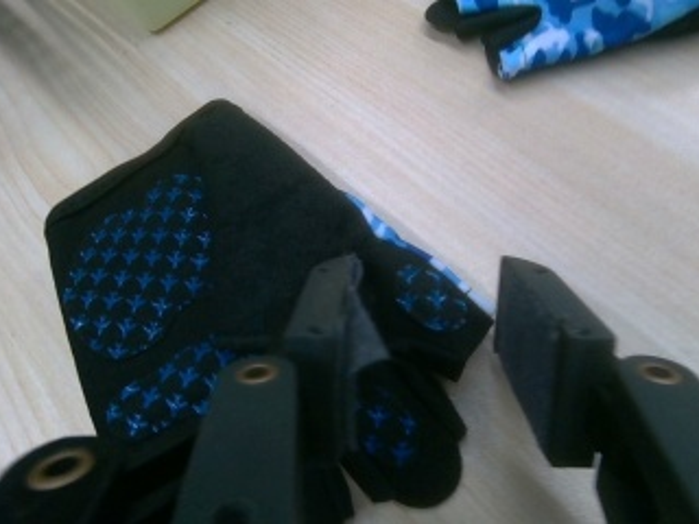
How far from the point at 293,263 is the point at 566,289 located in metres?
0.058

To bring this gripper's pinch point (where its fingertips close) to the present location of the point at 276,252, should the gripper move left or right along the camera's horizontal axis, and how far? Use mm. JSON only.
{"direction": "left", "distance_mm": 34}

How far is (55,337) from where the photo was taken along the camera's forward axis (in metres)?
0.142

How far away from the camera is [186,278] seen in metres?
0.133

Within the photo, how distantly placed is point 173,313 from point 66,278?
0.038 metres

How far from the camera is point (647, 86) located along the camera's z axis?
0.138m

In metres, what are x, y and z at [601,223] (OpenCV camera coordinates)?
(0.068, -0.010, 0.122)

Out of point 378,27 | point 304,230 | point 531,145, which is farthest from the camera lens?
point 378,27

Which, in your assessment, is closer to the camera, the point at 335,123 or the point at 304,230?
the point at 304,230

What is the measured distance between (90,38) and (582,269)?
8.24 inches

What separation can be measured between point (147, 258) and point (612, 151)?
136mm

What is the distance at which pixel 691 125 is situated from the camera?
13.0 centimetres

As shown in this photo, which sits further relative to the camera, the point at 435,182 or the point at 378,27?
the point at 378,27

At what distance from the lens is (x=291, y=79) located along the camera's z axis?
0.169 metres

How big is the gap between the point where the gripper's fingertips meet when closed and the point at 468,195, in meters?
0.039

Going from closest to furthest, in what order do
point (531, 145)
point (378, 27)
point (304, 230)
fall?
1. point (304, 230)
2. point (531, 145)
3. point (378, 27)

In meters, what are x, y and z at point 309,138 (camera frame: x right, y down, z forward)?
(-0.013, -0.040, 0.156)

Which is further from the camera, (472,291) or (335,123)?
(335,123)

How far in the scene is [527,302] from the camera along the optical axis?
8.0 centimetres

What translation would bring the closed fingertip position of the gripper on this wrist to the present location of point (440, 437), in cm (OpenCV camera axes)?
(0.3, 3.1, -1.0)

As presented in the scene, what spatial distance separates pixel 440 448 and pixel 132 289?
9.1 centimetres

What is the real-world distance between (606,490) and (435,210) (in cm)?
8.5

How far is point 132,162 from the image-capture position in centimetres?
15.9

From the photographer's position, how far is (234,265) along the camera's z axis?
12.8 cm

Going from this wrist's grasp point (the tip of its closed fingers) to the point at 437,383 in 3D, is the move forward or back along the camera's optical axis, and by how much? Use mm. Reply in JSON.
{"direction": "back", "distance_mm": 18}

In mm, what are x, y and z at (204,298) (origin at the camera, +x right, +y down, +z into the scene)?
(-38, 9, 127)

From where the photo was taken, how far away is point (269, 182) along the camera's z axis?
0.138m
